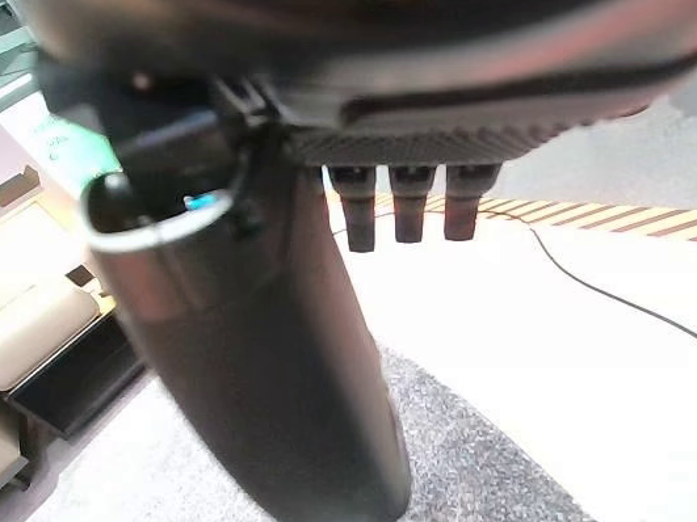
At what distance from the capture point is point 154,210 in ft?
0.205

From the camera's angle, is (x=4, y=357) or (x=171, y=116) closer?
(x=171, y=116)

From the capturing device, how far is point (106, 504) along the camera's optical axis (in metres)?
0.792

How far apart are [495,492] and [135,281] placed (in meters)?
0.442

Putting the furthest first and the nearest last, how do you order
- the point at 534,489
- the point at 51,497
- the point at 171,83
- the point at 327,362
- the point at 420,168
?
the point at 51,497
the point at 534,489
the point at 420,168
the point at 327,362
the point at 171,83

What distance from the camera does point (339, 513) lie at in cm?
8.6

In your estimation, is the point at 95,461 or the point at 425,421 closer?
the point at 425,421

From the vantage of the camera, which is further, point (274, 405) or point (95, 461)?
point (95, 461)

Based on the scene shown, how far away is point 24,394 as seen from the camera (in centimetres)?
102.7

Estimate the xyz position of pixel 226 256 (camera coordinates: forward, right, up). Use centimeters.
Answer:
(6.3, -1.9, 0.1)

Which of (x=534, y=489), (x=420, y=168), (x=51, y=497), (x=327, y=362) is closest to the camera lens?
(x=327, y=362)

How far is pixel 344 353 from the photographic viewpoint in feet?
0.253

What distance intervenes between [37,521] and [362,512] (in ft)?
3.830

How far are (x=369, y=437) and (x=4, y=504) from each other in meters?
1.398

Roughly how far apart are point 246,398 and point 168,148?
1.69 inches

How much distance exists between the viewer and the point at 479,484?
1.332ft

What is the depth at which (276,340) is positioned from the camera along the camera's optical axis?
2.71 inches

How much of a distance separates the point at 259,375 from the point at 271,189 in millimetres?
32

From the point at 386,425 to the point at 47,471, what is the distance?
1.312 metres

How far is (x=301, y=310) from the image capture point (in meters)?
0.069

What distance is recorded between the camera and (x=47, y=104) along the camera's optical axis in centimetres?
5.3

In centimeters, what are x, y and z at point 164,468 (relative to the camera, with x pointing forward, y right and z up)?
(77.9, -35.8, -40.5)

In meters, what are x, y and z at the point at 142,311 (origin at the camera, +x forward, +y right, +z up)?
(0.064, -0.032, -0.008)
